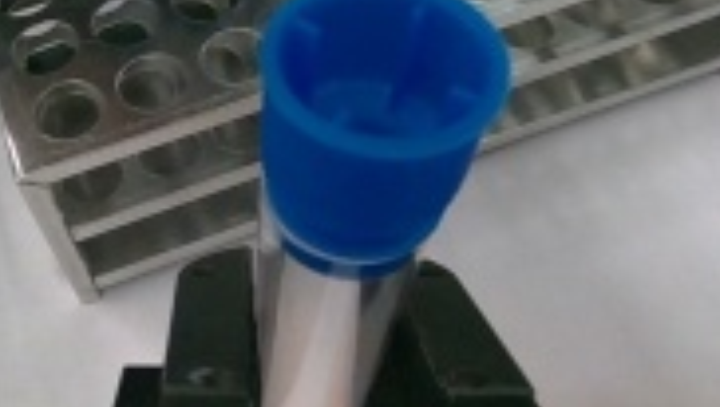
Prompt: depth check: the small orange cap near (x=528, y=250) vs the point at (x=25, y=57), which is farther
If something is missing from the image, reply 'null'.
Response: null

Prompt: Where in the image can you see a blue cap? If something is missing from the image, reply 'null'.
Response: (x=385, y=116)

